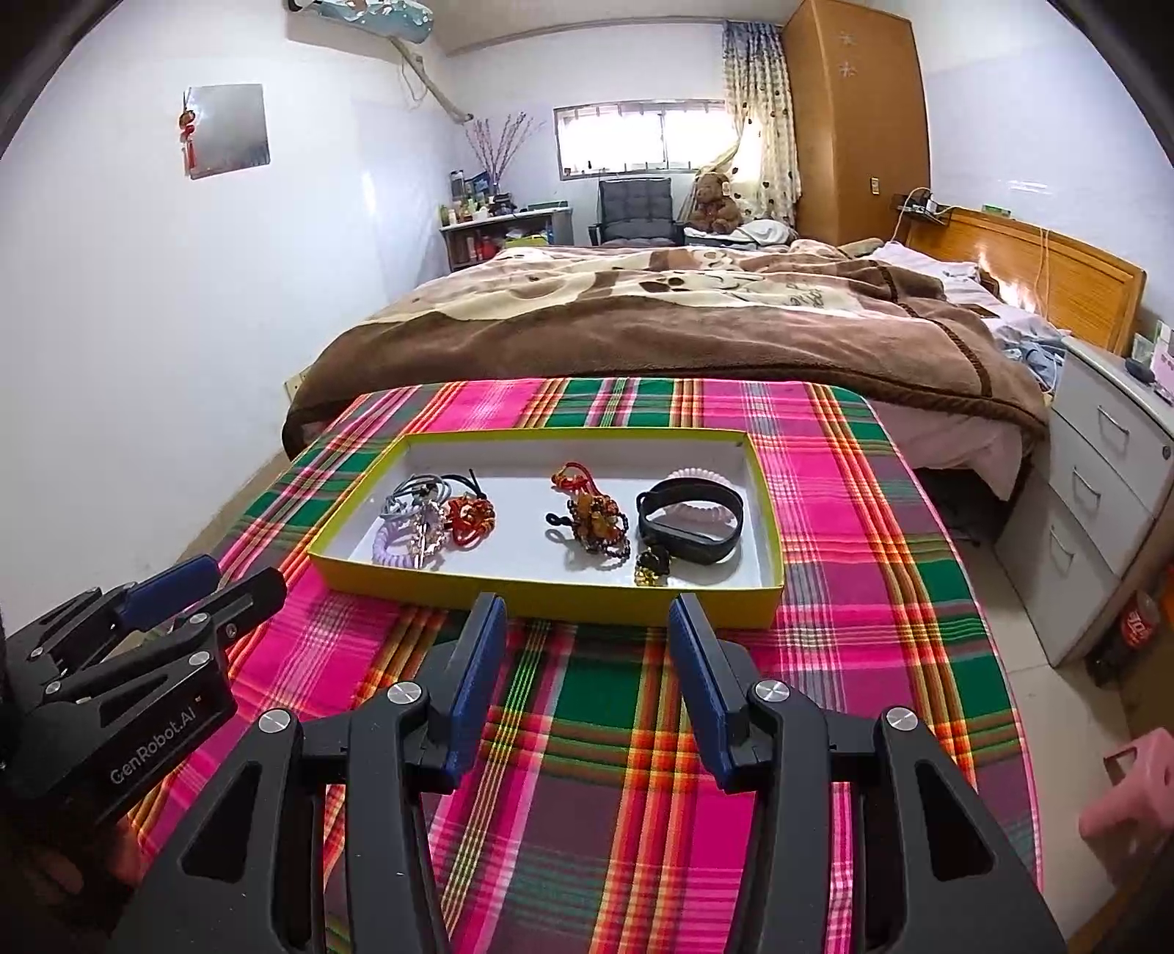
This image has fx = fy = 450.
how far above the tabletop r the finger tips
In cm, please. 9.0 centimetres
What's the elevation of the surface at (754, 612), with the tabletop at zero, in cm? 1.6 centimetres
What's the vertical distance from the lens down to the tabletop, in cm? 19.7 centimetres
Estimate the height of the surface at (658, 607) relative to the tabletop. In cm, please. 1.9 centimetres
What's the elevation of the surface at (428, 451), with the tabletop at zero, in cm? 1.6 centimetres
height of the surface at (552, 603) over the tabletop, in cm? 1.8 centimetres
